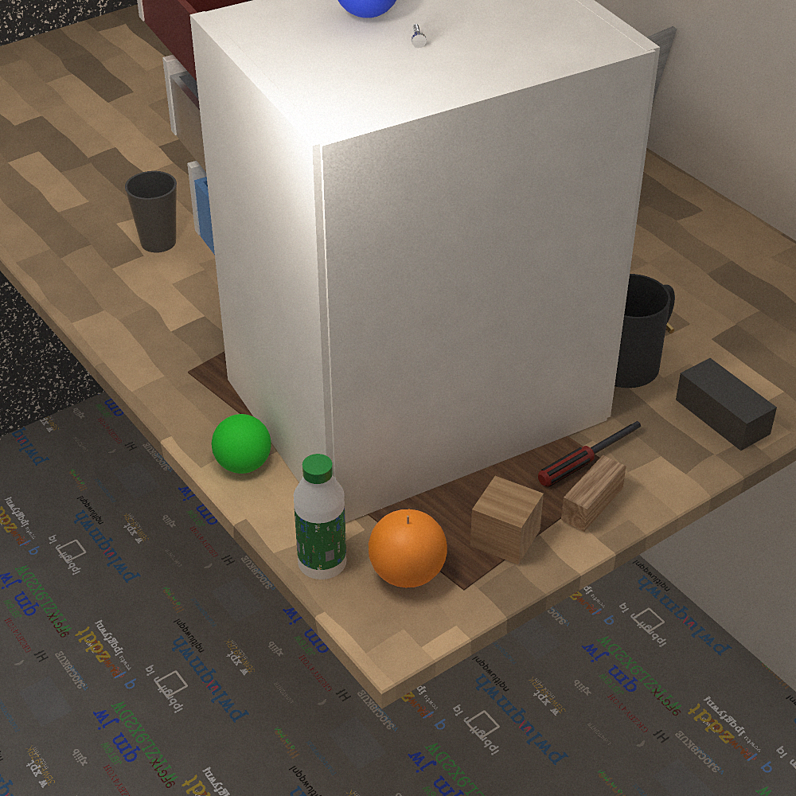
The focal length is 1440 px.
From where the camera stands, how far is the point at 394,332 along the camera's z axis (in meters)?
1.429

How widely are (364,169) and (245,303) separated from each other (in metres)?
0.338

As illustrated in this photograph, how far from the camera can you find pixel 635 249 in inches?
76.81

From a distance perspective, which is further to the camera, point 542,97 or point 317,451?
point 317,451

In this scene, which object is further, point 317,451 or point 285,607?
point 285,607

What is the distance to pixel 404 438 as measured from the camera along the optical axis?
153.4cm

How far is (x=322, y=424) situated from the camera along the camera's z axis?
1.471m

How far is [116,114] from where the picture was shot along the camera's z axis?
2.214 metres

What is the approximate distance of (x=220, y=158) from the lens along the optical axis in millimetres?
1490

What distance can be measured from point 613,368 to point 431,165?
423mm

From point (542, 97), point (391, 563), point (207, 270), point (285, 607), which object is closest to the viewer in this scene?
point (542, 97)

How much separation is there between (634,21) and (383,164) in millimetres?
902

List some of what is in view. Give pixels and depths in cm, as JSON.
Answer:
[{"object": "cube", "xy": [506, 520], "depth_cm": 149.5}, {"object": "screwdriver", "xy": [579, 458], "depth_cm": 161.8}]

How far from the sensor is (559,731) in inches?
91.40

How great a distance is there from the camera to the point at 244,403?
1714 mm

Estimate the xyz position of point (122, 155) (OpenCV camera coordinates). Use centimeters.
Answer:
(-40.8, -35.8, 212.6)

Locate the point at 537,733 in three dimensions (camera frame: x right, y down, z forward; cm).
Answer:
(22.5, 54.1, 231.9)

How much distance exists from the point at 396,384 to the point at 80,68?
111.2cm
